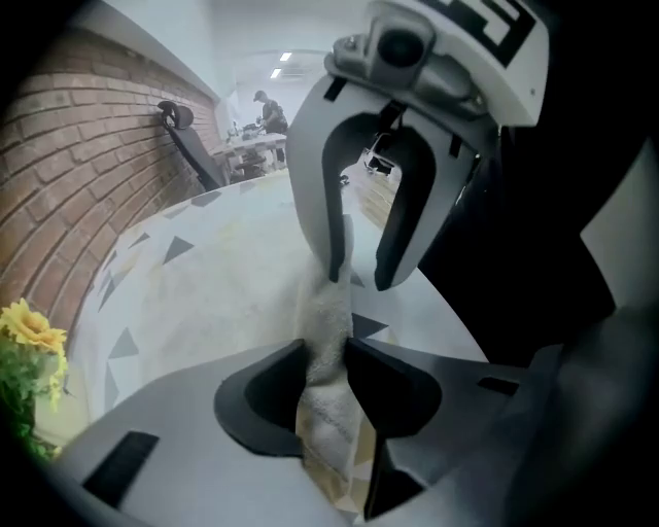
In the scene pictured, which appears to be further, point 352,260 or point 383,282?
point 352,260

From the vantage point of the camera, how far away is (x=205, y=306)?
13.6 centimetres

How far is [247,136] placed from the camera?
1340 mm

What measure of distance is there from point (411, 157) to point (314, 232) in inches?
2.71

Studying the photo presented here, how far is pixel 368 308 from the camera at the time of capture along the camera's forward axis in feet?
0.455

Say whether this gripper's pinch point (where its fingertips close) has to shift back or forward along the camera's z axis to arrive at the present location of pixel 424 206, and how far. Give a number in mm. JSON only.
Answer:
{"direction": "back", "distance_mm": 40}

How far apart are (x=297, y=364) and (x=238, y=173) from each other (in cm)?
119.3

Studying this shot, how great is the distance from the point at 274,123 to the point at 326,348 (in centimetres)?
215.2

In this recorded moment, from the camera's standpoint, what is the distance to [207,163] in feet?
2.151

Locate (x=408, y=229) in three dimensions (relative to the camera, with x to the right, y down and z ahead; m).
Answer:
(0.044, -0.019, 0.076)

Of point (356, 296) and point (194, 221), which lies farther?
point (194, 221)

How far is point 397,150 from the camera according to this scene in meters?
0.074

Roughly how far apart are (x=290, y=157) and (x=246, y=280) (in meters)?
0.133

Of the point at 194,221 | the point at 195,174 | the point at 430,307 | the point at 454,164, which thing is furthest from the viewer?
the point at 195,174

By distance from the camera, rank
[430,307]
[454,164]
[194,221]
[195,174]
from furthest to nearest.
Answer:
[195,174] → [194,221] → [430,307] → [454,164]

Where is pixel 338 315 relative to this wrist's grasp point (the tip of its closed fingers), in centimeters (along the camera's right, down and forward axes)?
(0.2, -1.4, 0.6)

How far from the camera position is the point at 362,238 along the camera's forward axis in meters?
0.204

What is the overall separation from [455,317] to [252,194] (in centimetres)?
39.8

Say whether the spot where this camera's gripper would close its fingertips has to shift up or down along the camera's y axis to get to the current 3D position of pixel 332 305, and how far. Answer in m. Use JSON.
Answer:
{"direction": "up", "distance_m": 0.021}

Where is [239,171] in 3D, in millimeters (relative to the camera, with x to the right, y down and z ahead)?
(-608, -656, 919)

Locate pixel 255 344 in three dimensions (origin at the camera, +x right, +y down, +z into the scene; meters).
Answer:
(-0.058, 0.067, 0.115)

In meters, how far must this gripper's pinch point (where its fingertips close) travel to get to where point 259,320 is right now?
0.069

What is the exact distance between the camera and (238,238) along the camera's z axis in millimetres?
205

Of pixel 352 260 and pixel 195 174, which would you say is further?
pixel 195 174

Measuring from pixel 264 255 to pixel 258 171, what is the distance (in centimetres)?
91.4

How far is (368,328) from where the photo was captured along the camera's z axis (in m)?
0.126

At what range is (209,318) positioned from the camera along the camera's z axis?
0.127 meters
